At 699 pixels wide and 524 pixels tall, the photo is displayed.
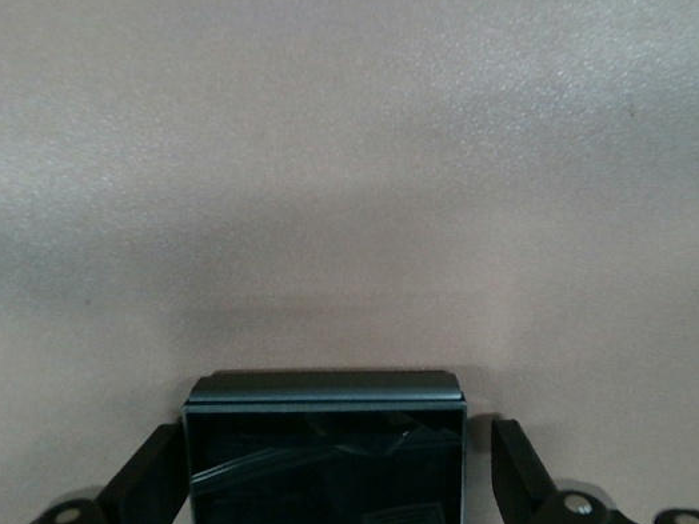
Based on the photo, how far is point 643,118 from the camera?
129 mm

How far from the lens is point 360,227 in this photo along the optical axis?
0.14m

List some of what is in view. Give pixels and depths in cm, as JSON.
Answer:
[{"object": "phone", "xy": [326, 476], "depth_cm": 13.2}]

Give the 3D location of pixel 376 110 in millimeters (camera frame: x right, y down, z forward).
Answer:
(7, -39, 131)

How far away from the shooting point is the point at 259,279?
0.14 metres

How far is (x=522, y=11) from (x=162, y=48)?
0.09 m

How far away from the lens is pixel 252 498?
13.3 centimetres

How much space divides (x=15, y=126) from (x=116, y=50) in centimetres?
3.3

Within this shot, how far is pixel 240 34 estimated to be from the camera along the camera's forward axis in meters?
0.13

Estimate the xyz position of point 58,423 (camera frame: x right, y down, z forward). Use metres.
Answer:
(-0.082, 0.045, 0.149)

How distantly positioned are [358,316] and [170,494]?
0.225 feet

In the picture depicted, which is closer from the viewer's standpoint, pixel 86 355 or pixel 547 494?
pixel 547 494

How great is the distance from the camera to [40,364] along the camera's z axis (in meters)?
0.15

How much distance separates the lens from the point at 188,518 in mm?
153

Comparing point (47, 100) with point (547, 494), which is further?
point (47, 100)

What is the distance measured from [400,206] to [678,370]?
9.1 centimetres

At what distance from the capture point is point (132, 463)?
12.9cm
